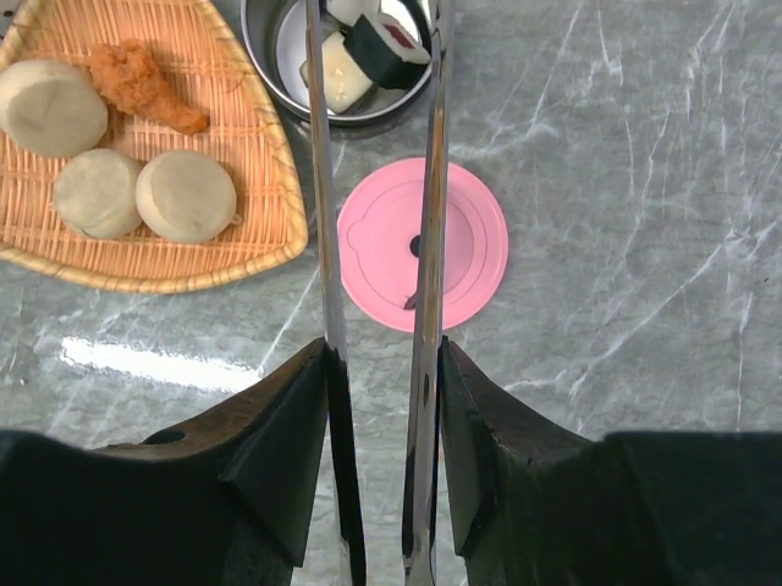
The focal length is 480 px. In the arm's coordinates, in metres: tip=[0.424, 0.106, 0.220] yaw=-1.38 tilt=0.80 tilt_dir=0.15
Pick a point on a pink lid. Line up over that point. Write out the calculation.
Pink lid: at (379, 225)
Where the gripper would land: (384, 296)
Offset right in the picture ≈ -0.003 m
Offset up in the picture ≈ 0.048 m
Picture right, in the arm's axes = (cos(yaw), sin(yaw)) = (cos(-1.38), sin(-1.38)) = (0.190, -0.982)
Picture up, in the arm's axes = (-sin(yaw), cos(yaw)) = (0.982, 0.190)
Move = offset right · picture right + offset up · picture up = -0.003 · (0.190, -0.982) + 0.048 · (0.982, 0.190) = (0.047, 0.012) m
New position = tip + move = (0.424, 0.106) + (0.047, 0.012) = (0.471, 0.118) m
Distance to move = √(0.047² + 0.012²) = 0.049 m
Lined up to begin with (within 0.02 m)? 0.049 ≥ 0.02, so no
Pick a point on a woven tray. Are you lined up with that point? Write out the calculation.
Woven tray: at (202, 60)
Where the gripper would land: (384, 296)
Offset right in the picture ≈ -0.118 m
Offset up in the picture ≈ 0.155 m
Picture right, in the arm's axes = (cos(yaw), sin(yaw)) = (cos(-1.38), sin(-1.38)) = (0.190, -0.982)
Picture up, in the arm's axes = (-sin(yaw), cos(yaw)) = (0.982, 0.190)
Move = offset right · picture right + offset up · picture up = -0.118 · (0.190, -0.982) + 0.155 · (0.982, 0.190) = (0.130, 0.145) m
New position = tip + move = (0.424, 0.106) + (0.130, 0.145) = (0.554, 0.251) m
Distance to move = √(0.130² + 0.145²) = 0.195 m
Lined up (within 0.02 m)? 0.195 ≥ 0.02, so no
